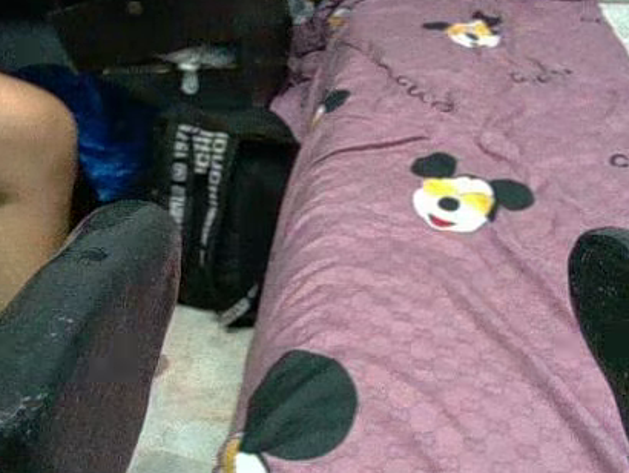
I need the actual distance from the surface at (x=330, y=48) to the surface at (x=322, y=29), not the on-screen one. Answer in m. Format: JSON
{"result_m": 0.138}
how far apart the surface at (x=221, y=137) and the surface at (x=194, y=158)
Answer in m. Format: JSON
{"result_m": 0.059}
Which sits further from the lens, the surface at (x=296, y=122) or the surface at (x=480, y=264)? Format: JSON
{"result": "surface at (x=296, y=122)"}
